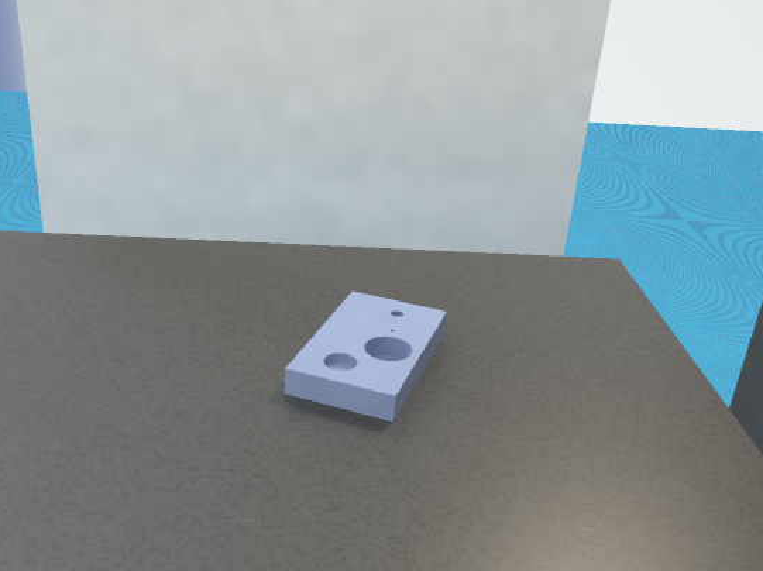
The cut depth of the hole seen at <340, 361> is 1 cm.
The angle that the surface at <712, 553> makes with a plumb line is 90 deg.
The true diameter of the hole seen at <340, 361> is 3 cm.
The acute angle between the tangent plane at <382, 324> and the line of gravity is 90 deg.
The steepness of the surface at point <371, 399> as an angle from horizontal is 90 deg.
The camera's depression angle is 26 deg.
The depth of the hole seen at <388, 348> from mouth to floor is 2 cm.
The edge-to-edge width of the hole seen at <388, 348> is 4 cm.
